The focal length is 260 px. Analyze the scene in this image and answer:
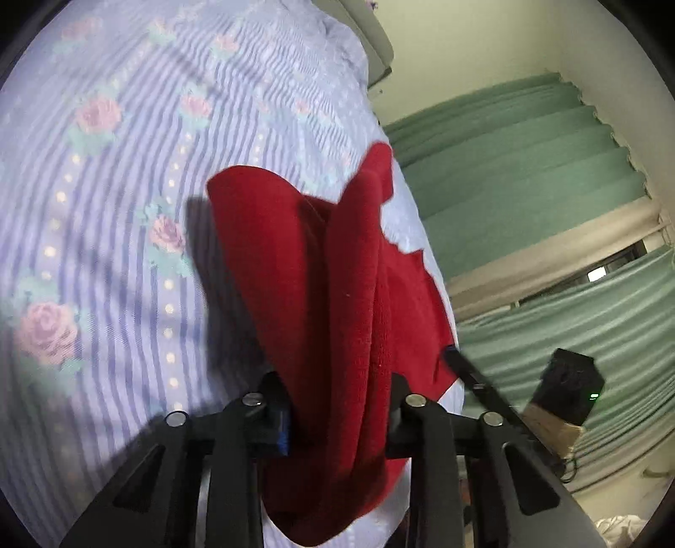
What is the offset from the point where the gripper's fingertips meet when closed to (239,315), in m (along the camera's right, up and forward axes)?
(-0.043, 0.022, -0.018)

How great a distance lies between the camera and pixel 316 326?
88 millimetres

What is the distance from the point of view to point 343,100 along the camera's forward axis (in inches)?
16.98

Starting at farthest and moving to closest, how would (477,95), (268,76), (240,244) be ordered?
(477,95)
(268,76)
(240,244)

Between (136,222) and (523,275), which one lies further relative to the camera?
(523,275)

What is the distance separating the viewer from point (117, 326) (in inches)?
2.51

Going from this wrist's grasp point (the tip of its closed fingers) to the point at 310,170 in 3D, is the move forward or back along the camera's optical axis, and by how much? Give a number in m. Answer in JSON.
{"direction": "forward", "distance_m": 0.074}

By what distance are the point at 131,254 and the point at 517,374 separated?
1.662 meters

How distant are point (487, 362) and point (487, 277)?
1.711ft

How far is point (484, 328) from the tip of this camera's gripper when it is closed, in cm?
154.8

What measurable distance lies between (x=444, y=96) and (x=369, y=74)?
2.911 feet

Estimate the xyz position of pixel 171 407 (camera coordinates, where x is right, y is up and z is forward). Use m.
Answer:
(-0.059, -0.044, 0.074)

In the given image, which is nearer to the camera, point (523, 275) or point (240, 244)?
point (240, 244)

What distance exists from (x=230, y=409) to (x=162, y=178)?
0.096 metres

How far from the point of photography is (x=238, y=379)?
0.104 meters

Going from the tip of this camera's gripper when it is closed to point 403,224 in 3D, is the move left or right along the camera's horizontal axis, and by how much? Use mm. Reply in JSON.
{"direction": "right", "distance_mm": 142}

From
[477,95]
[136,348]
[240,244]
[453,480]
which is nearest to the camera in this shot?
[453,480]

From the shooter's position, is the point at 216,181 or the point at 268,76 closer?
the point at 216,181

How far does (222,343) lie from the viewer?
10.2cm

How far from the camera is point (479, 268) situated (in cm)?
149.3

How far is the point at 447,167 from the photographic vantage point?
5.403 ft

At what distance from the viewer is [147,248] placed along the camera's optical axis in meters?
0.079

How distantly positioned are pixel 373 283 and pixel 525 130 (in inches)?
89.69

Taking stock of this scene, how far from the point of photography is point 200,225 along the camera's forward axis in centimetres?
10.4

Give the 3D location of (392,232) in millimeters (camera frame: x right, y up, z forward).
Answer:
(91, 86, 400)

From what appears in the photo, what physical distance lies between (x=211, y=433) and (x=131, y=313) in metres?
0.049

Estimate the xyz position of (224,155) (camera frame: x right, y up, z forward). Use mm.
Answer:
(-60, 72, 121)
